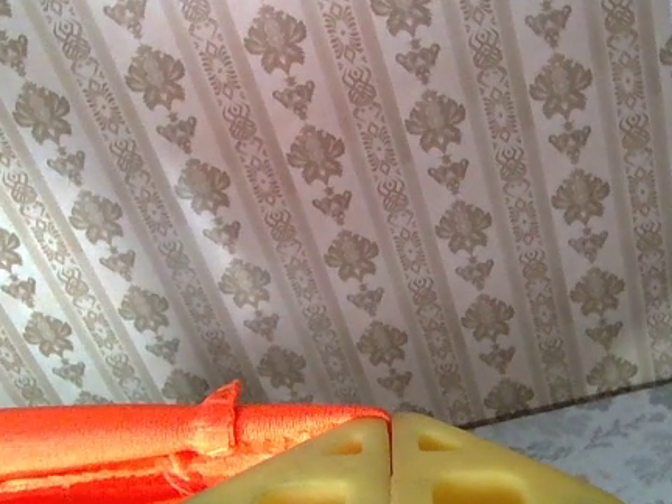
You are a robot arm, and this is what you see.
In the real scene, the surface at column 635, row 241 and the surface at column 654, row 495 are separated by 28.6 centimeters, point to point.
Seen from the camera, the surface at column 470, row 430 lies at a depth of 83.8 centimeters.
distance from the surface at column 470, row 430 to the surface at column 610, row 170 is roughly 39.8 centimeters
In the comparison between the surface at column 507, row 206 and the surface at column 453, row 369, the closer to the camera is the surface at column 507, row 206.
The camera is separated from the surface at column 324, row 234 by 74.0 centimeters.
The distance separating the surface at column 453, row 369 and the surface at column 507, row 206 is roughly 24.3 centimeters.
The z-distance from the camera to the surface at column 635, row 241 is 71.0 centimeters.
